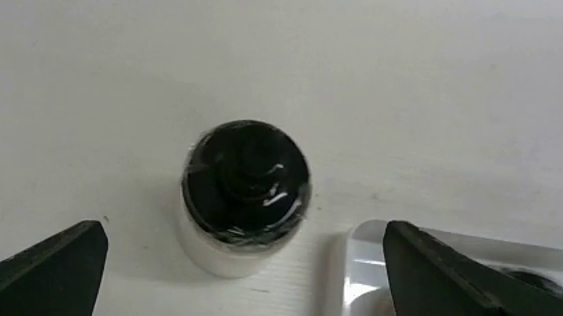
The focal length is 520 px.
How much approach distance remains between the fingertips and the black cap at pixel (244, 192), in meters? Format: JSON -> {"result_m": 0.045}
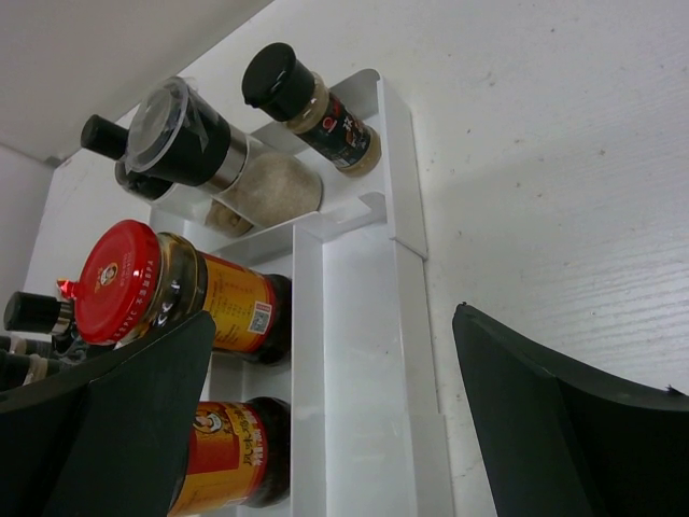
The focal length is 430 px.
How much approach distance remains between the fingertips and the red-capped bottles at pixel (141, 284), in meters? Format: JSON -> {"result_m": 0.040}
